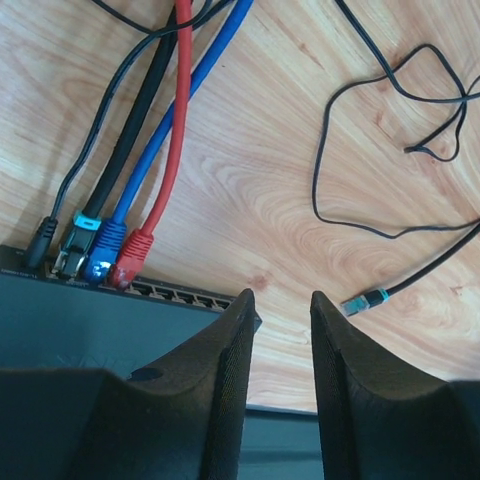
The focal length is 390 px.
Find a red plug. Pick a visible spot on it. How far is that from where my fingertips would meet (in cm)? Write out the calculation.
Where the fingertips would meet: at (281, 296), depth ≈ 14.9 cm
Red plug: at (136, 247), depth ≈ 20.7 cm
Forward = object depth - fingertip depth = 20.7 - 14.9 = 5.8 cm
Right of the fingertips ≈ -7.8 cm
Down from the fingertips ≈ -1.8 cm
Straight-line distance = √(forward² + right² + down²) = √(5.8² + (-7.8)² + (-1.8)²) = 9.9 cm
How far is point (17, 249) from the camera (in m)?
0.193
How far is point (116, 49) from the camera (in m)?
0.171
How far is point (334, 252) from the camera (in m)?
0.310
